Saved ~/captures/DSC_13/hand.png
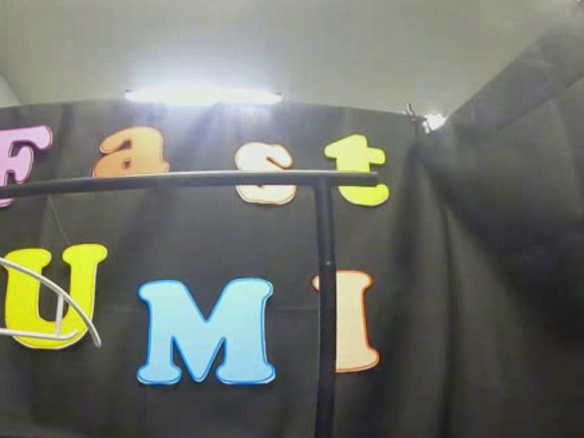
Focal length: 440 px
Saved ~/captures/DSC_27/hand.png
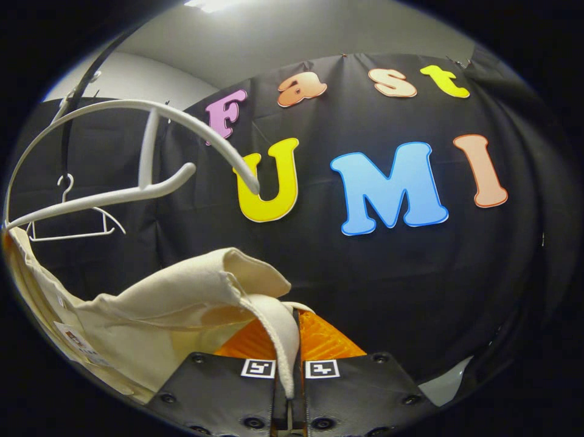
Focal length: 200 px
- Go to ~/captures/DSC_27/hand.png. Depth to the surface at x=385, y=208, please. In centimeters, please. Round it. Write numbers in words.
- fifty-five centimetres
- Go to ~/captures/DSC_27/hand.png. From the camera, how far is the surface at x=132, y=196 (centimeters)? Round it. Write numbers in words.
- eight centimetres
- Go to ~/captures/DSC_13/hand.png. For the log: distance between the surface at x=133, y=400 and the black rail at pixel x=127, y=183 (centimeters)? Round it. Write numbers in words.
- seventy-four centimetres
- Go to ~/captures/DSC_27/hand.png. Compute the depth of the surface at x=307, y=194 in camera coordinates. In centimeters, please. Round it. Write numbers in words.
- sixty-five centimetres
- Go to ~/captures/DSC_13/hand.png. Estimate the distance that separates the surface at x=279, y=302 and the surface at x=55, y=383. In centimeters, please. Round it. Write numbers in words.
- sixty-three centimetres
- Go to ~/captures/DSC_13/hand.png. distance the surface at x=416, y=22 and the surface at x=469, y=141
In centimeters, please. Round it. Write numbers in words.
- one hundred seventy-eight centimetres
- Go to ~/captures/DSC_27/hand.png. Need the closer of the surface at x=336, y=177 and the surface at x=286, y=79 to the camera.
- the surface at x=336, y=177
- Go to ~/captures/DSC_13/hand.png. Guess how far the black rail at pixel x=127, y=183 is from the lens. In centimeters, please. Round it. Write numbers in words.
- forty-four centimetres
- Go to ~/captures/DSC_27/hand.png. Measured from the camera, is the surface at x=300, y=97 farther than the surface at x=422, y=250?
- yes
